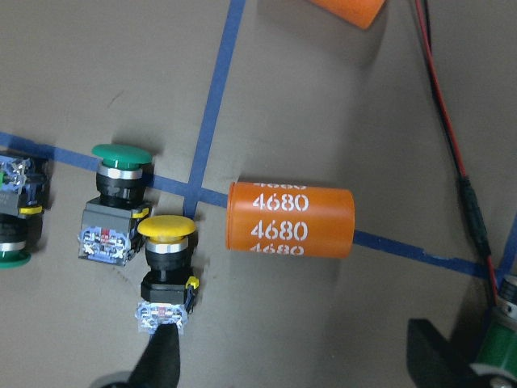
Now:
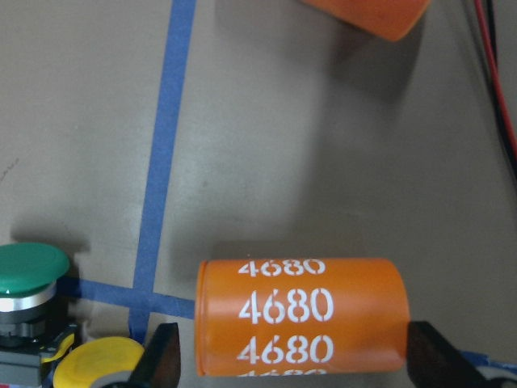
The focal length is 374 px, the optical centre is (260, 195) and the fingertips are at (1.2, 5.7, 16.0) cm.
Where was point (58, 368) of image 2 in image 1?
[140, 223]
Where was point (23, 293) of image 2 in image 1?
[125, 169]
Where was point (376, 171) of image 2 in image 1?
[351, 115]
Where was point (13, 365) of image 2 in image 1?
[114, 216]
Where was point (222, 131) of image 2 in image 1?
[256, 81]
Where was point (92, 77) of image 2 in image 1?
[176, 40]
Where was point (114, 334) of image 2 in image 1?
[172, 213]
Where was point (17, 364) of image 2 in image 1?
[116, 216]
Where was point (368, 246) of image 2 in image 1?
[342, 166]
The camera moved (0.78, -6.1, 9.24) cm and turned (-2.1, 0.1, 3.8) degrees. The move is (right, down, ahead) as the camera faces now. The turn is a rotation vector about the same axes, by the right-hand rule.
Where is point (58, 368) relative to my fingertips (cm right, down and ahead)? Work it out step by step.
Match in image 1: (140, 223)
Lens distortion: small
With the camera's turn undone = (140, 223) rotated by (2.1, -0.1, -3.8) degrees = (141, 217)
Shift in y = 217 − 368 = -151 px
Pixels from centre = 217 − 195 = 22 px
Depth = (focal length × move down − pixels from centre × move ahead) / shift = (374 × (-6.1) − 22 × 9.24) / (-151) = (-2281.4 − 203.28) / (-151) = -2484.68 / (-151) = 16.5 cm
Right of the camera = (x − centre x) × depth / focal length = (58 − 260) × 16.5 / 374 = -8.9 cm
Down from the camera = (y − centre y) × depth / focal length = (368 − 195) × 16.5 / 374 = 7.6 cm
From the fingertips = (right, down, depth) − fingertips = (-8.9, 7.6, 16.5) − (1.2, 5.7, 16.0) = (-10.1, 1.9, 0.5) cm
Would the fingertips close on that exact spot? no
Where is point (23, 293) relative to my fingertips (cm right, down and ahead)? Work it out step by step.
Match in image 1: (125, 169)
Lens distortion: small
With the camera's turn undone = (125, 169) rotated by (2.1, -0.1, -3.8) degrees = (122, 164)
Shift in y = 164 − 293 = -129 px
Pixels from centre = 164 − 195 = -31 px
Depth = (focal length × move down − pixels from centre × move ahead) / shift = (374 × (-6.1) − (-31) × 9.24) / (-129) = (-2281.4 − (-286.44)) / (-129) = -1994.96 / (-129) = 15.5 cm
Right of the camera = (x − centre x) × depth / focal length = (23 − 260) × 15.5 / 374 = -9.8 cm
Down from the camera = (y − centre y) × depth / focal length = (293 − 195) × 15.5 / 374 = 4.1 cm
From the fingertips = (right, down, depth) − fingertips = (-9.8, 4.1, 15.5) − (1.2, 5.7, 16.0) = (-11.0, -1.6, -0.5) cm
Would the fingertips close on that exact spot? no
